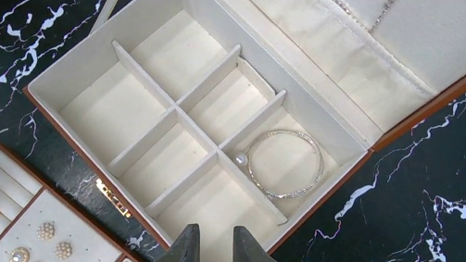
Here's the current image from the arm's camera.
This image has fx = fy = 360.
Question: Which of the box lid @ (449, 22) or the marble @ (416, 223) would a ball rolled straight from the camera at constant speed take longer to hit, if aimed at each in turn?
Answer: the marble

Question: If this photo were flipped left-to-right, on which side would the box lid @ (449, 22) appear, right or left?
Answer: left

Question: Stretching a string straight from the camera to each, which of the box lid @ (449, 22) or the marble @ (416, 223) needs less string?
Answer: the box lid

